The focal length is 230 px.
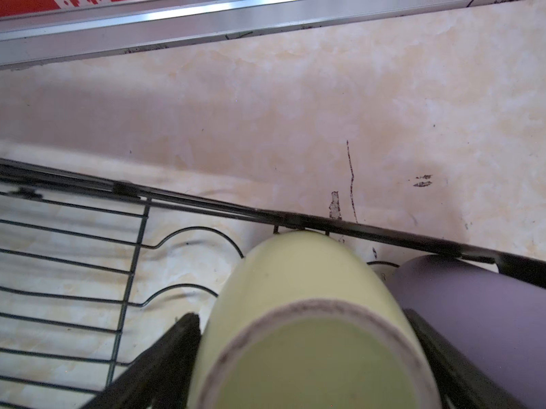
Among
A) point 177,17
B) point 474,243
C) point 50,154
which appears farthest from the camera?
point 177,17

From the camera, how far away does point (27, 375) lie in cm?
17.9

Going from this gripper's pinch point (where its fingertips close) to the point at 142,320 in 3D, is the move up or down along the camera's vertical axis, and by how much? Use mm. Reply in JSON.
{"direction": "down", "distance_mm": 28}

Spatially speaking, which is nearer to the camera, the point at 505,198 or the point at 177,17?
the point at 505,198

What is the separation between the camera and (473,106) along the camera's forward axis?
181mm

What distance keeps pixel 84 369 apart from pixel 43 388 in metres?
0.029

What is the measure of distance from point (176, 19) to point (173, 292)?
0.234 m

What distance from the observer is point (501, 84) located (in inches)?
7.17

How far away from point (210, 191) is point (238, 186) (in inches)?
0.86

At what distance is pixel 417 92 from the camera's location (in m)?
0.185

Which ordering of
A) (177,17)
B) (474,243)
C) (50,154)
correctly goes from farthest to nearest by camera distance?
(177,17) → (50,154) → (474,243)

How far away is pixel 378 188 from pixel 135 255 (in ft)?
0.624

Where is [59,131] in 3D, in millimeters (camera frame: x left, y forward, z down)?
(166, 198, -54)

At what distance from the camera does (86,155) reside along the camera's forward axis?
0.194m

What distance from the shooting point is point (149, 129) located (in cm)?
19.5

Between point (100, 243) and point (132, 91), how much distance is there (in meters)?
0.116

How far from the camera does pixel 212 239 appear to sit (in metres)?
0.175

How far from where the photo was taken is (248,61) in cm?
20.0

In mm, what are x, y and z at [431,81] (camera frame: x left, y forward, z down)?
(-140, 186, -101)

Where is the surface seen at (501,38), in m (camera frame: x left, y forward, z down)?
(-0.208, 0.185, -0.142)

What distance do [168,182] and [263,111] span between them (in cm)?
9.3

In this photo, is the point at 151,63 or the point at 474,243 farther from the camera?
the point at 151,63

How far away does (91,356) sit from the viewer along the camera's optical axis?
177 millimetres

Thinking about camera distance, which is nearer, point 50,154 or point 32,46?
point 50,154

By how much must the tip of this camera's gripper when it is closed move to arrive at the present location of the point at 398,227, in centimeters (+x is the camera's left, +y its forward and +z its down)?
(-8.9, 7.8, -3.2)

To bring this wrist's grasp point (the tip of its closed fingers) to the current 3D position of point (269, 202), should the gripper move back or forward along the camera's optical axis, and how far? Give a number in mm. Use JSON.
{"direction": "forward", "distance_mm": 86}

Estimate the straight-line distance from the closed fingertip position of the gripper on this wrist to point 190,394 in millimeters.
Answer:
47
